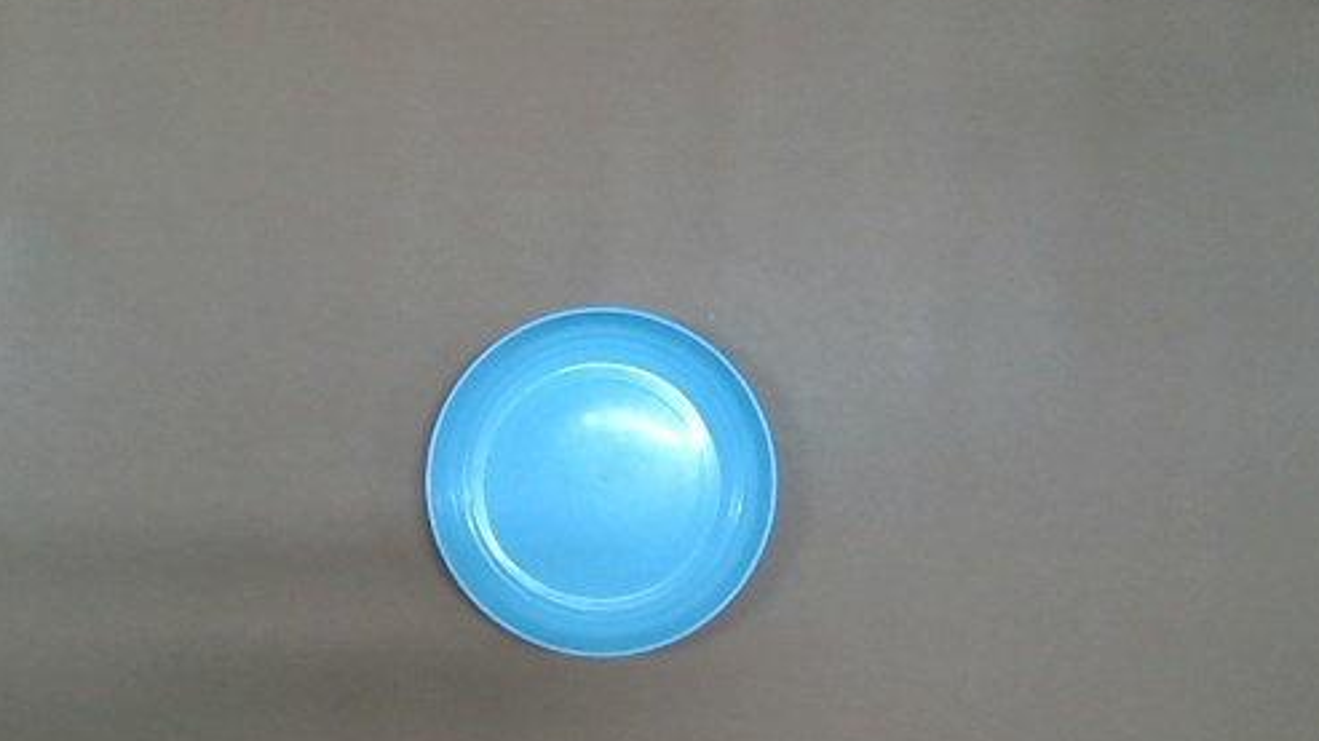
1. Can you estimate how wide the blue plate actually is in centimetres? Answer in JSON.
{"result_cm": 19.7}
